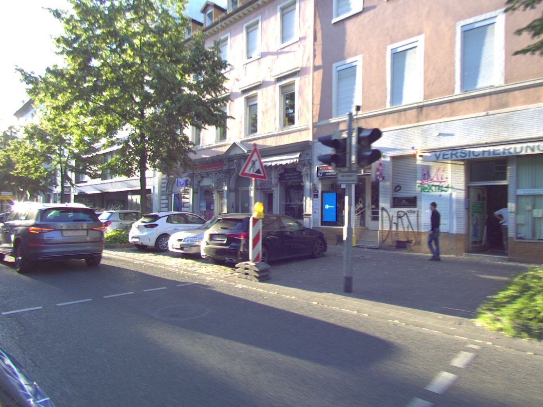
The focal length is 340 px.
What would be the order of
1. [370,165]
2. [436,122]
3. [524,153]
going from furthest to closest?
[436,122]
[524,153]
[370,165]

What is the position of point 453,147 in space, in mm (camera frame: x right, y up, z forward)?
(5857, 1745, 10686)

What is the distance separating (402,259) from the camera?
33.5ft

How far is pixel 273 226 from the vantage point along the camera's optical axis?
7.54 m

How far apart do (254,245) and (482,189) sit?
8.47 meters

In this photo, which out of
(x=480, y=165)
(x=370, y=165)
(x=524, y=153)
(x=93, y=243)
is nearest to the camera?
(x=370, y=165)

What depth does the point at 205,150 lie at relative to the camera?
817 inches

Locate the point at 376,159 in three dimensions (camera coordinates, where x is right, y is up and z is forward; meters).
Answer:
(1.93, 0.77, 6.11)

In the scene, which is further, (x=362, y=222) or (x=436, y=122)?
(x=362, y=222)

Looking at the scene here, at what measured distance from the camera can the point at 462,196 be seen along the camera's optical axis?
35.1ft

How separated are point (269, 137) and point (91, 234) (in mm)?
10514

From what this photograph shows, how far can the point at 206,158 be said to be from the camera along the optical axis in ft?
65.8

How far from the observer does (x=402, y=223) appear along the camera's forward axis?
39.7 ft

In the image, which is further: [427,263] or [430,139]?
[430,139]

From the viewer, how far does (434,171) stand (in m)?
11.3

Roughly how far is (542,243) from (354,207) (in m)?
6.12

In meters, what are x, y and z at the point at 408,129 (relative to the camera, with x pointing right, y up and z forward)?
(4.94, 2.59, 11.98)

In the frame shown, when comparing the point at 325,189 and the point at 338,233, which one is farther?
the point at 325,189

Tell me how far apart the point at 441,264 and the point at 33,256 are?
10067 mm

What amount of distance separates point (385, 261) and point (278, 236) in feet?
13.1

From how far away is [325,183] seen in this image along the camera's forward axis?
1494cm

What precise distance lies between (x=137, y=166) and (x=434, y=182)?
45.6ft

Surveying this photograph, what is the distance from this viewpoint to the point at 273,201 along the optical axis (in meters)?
16.8
